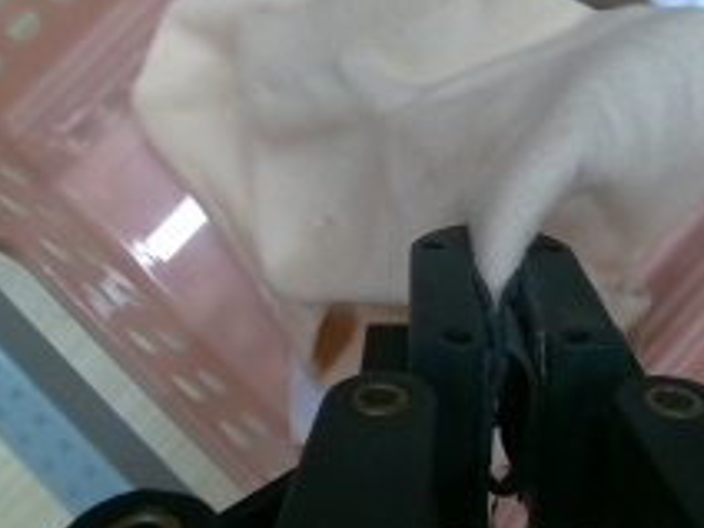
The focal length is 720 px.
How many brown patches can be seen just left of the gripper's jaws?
There is one brown patch.
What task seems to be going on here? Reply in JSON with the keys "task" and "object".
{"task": "picking up or placing an item at a basket", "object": "cream-coloured fabric item"}
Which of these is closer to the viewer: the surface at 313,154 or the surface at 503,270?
It's the surface at 503,270.
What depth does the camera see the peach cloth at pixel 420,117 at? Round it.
Estimated at 0.15 metres.
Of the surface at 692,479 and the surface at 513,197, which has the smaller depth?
The surface at 692,479 is in front.
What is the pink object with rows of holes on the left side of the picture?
It is a pink plastic basket with holes in its rim.
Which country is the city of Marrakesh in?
Marrakesh is in Morocco.
